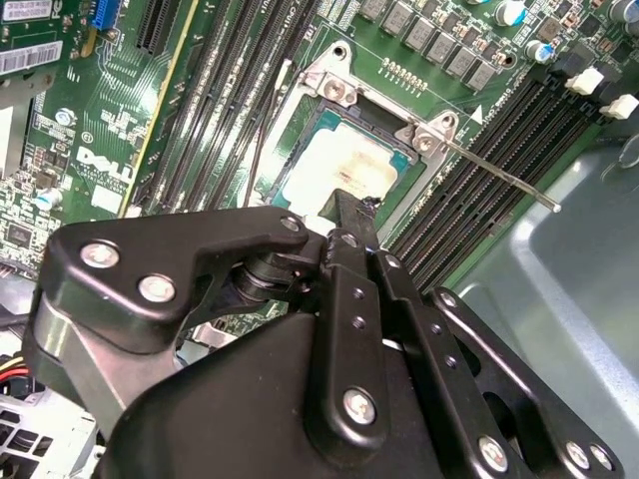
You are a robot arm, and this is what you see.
- From where this photo was taken, how far away is the point at [516, 17] in centimetres? Spell it out.
- Fourteen centimetres.
- From where this photo was taken, how far away is the point at [37, 239] in centimetres? Spell it out.
- Twenty-one centimetres.
- From where this photo was taken, how far away is the point at [356, 210] in centimetres? Spell it out.
- Sixteen centimetres.
- From where this photo was taken, how far away is the point at [269, 25] in centimetres? Spell it out.
- Fifteen centimetres.
- From where this photo was taken, how far away is the point at [599, 259] in centimetres? Spell it out.
- Sixteen centimetres.
- From where this photo was taken, how far away is the point at [174, 72] in centimetres? Spell it out.
- Fourteen centimetres.
- How far into the scene is the point at [435, 135], counting from the camera in centimetres? Spell it out.
- Seventeen centimetres.
